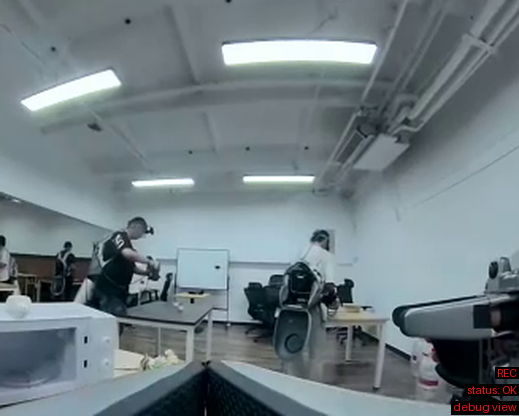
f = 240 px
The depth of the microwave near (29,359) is 0.46 metres.
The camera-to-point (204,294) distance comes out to 4.95 metres.
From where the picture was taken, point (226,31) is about 2.40 metres away.
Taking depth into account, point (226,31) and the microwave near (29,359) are 3.18 metres apart.
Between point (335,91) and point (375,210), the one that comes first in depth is point (335,91).
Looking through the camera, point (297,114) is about 3.82 metres away.
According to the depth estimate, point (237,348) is 3.46 metres from the camera.
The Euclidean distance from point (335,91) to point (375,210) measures 2.66 metres.
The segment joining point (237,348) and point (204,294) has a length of 1.77 metres.
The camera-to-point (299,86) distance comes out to 3.21 metres.
